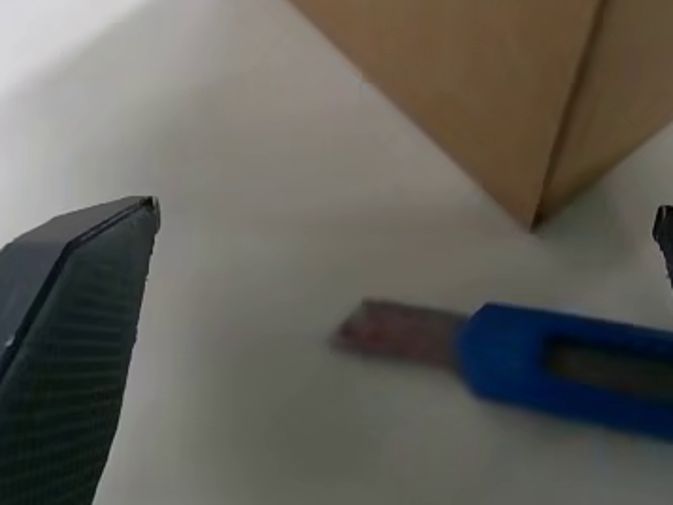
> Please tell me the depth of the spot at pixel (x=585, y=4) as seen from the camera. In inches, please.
2.8 in
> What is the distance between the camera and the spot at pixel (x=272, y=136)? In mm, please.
126 mm
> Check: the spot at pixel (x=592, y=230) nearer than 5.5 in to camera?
Yes
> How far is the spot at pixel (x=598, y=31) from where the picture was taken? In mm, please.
73 mm
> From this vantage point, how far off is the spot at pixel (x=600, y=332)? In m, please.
0.098 m
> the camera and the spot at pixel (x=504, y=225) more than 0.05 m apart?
Yes
